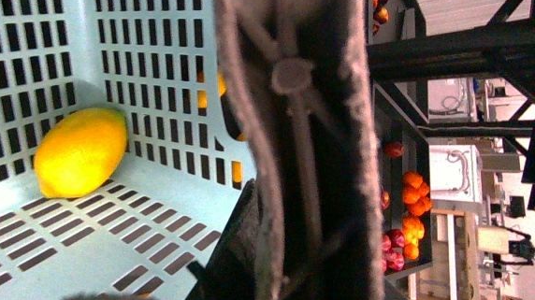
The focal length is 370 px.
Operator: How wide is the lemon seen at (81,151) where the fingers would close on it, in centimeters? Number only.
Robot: 7.0
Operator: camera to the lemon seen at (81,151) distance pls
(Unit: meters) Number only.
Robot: 0.294
